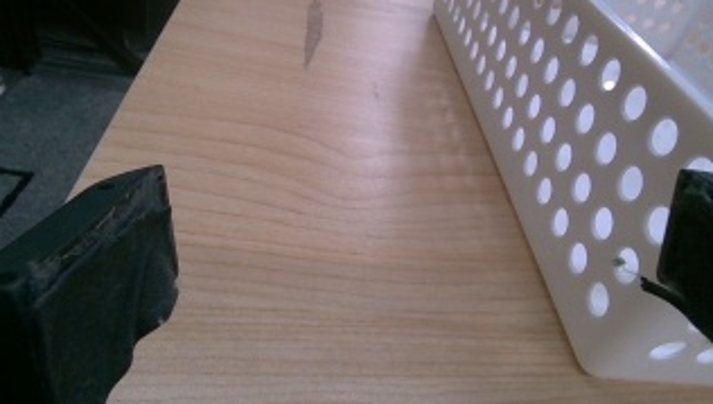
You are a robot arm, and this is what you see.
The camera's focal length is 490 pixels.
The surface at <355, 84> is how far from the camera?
23.8 centimetres.
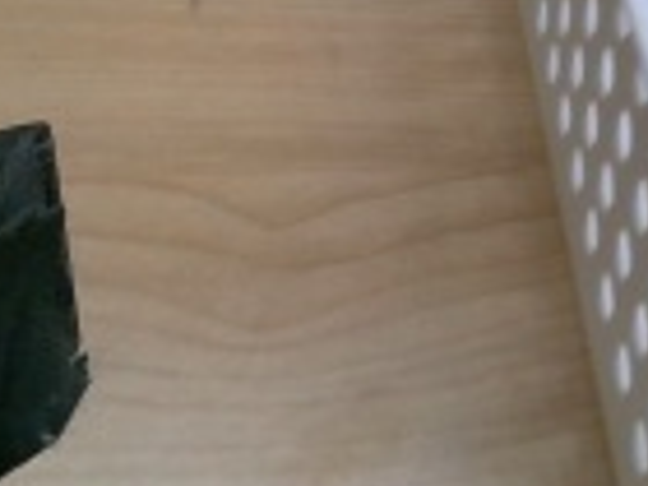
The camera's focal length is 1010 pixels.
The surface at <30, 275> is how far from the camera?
8.5 centimetres.
